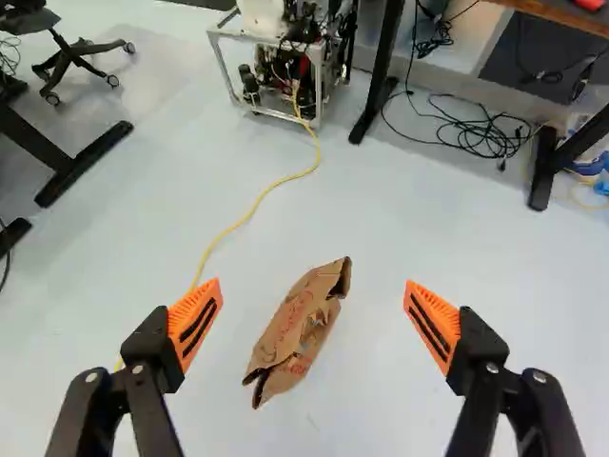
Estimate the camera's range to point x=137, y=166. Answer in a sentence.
Point x=137, y=166 sits about 114.7cm away.

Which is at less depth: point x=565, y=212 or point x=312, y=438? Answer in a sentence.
It looks like point x=312, y=438 is nearer.

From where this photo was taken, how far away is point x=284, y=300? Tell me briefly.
Roughly 80.9cm.

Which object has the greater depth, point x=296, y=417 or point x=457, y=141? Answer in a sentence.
Point x=457, y=141 is the farther one.

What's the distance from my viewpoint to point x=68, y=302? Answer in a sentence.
The depth is 85.7cm.

